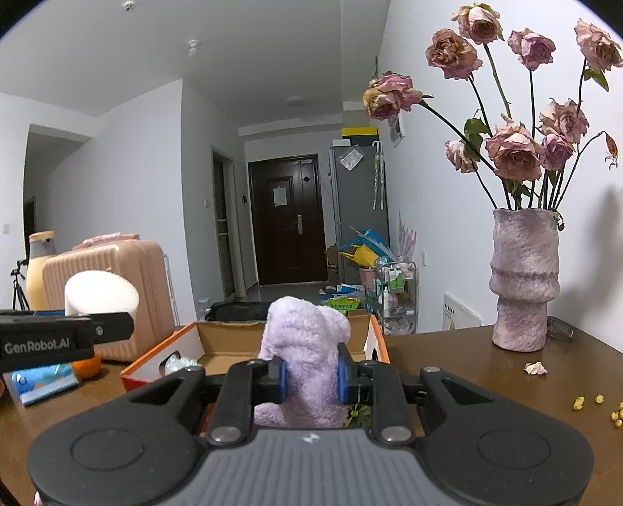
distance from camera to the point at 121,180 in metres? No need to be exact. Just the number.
2.5
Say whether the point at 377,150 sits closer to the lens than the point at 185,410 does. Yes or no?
No
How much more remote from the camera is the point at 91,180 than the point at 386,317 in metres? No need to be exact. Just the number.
0.5
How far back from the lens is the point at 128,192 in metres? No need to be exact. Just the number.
2.5
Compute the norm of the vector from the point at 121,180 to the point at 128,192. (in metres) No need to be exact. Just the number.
0.2
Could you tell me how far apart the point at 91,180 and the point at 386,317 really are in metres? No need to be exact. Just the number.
3.5
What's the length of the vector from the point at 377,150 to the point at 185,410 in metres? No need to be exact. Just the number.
3.1
